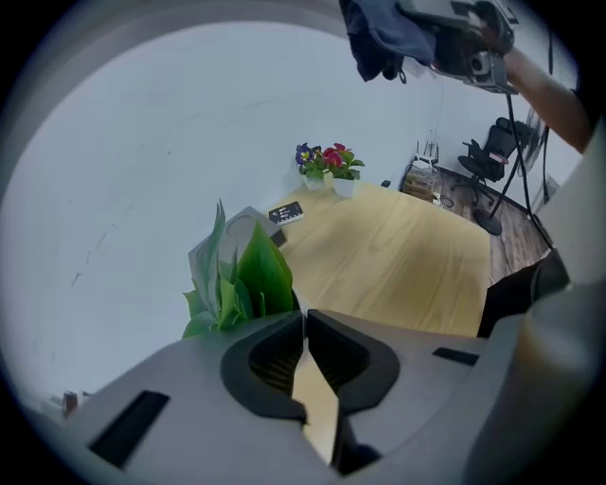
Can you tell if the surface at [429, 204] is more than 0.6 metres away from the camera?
No.

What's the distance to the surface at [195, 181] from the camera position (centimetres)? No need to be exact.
30

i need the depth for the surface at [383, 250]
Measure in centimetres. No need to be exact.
30

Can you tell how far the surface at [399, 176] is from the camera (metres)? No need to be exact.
1.24

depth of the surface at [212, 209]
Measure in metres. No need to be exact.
0.37

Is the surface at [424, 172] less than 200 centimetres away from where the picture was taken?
Yes.

